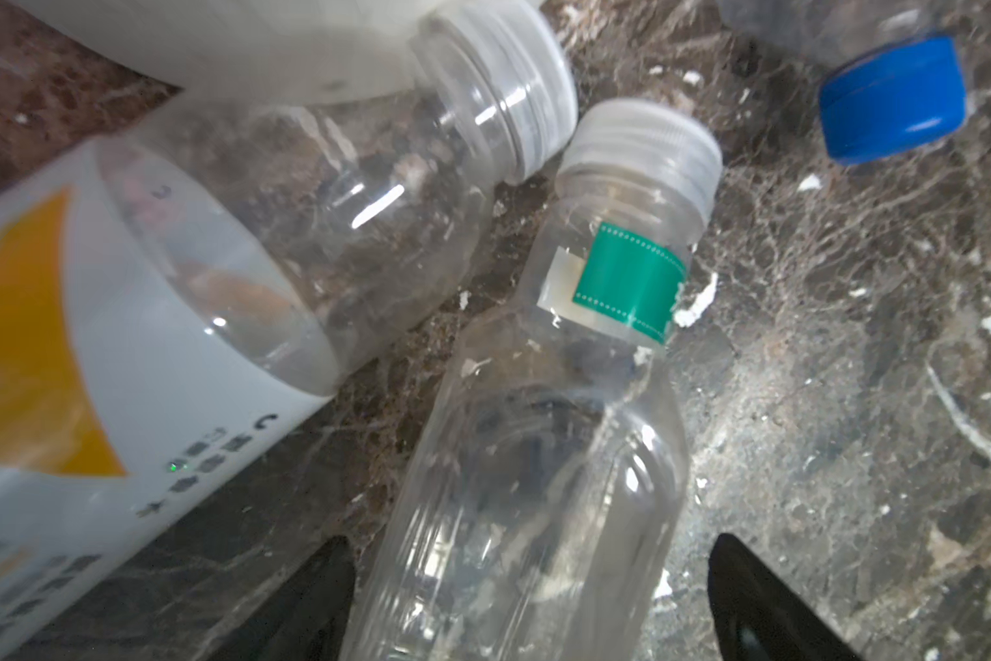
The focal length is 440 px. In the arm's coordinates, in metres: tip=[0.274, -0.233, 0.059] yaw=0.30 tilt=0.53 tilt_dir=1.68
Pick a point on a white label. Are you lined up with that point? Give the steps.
White label: pixel (47, 514)
Spot straight below the gripper: (506, 485)
Gap right in the image ≈ -0.083 m
Gap up in the image ≈ 0.017 m (measured parallel to the ground, though from here the point appears below the landing spot)
Image right, in the arm's axes = (cos(yaw), sin(yaw)) = (cos(0.30), sin(0.30)) = (0.955, 0.296)
Image up, in the arm's axes = (-sin(yaw), cos(yaw)) = (-0.296, 0.955)
Move = gap right * image right + gap up * image up = -0.083 * (0.955, 0.296) + 0.017 * (-0.296, 0.955) = (-0.084, -0.008) m
Goal = tip + move = (0.274, -0.233) + (-0.084, -0.008) = (0.190, -0.241) m
Length of the move = sqrt((-0.084)^2 + (-0.008)^2) = 0.084 m
Lined up (within 0.02 m)? 0.084 >= 0.02, so no
